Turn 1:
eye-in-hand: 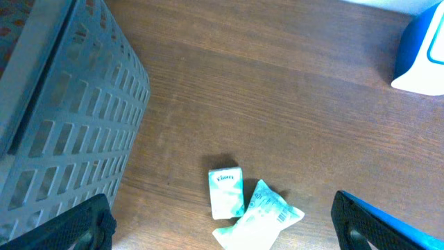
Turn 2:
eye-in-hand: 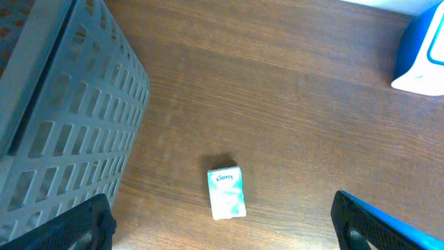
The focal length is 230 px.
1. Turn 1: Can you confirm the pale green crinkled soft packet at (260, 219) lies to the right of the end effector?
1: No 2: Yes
2
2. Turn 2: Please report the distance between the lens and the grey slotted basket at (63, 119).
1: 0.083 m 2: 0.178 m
2
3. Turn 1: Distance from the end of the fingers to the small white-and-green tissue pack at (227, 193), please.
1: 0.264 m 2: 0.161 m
1
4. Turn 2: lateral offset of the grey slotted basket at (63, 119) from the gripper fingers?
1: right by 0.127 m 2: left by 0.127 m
2
